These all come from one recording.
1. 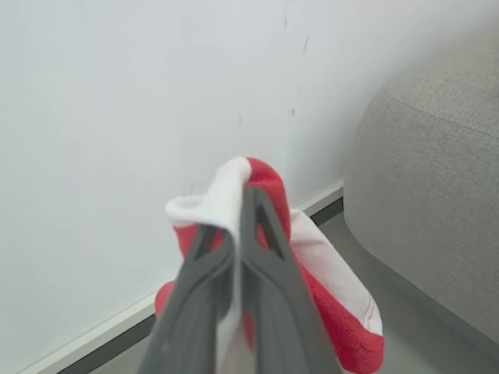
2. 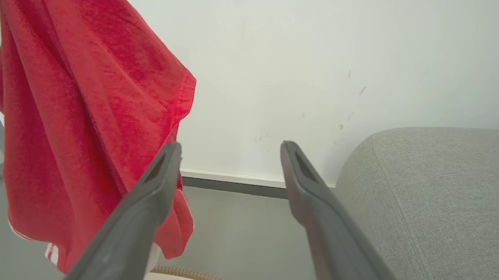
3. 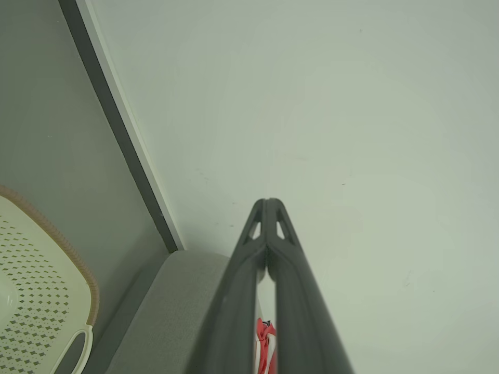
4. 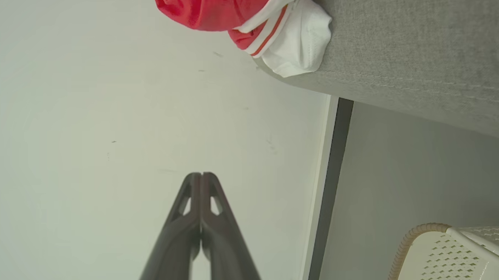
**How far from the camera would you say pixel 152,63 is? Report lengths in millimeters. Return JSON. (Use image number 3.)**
{"estimate_mm": 553}

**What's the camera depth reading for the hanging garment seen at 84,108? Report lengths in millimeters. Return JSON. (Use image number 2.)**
{"estimate_mm": 180}

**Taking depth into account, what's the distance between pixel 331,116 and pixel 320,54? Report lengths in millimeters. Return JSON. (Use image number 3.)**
{"estimate_mm": 113}

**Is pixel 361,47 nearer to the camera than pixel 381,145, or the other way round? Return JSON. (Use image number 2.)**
{"estimate": "pixel 381,145"}

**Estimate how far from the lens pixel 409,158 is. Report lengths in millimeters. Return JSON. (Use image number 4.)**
{"estimate_mm": 573}

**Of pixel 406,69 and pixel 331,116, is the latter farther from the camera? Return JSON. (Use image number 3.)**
{"estimate": true}

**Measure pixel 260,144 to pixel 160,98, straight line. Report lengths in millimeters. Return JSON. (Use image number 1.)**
{"estimate_mm": 175}

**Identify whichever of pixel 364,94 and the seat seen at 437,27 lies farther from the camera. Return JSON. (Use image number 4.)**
{"estimate": "pixel 364,94"}

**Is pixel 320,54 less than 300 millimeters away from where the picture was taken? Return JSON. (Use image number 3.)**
{"estimate": false}

